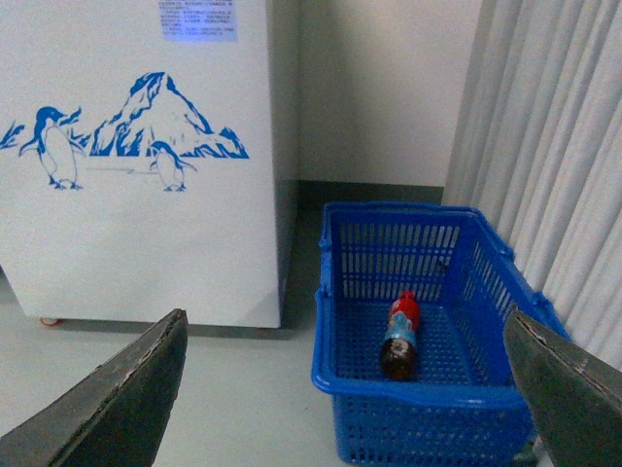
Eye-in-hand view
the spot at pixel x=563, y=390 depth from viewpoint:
0.080 m
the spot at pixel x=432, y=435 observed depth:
0.544 m
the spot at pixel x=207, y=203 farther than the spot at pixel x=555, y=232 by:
0.096 m
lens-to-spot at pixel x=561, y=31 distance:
0.532 m
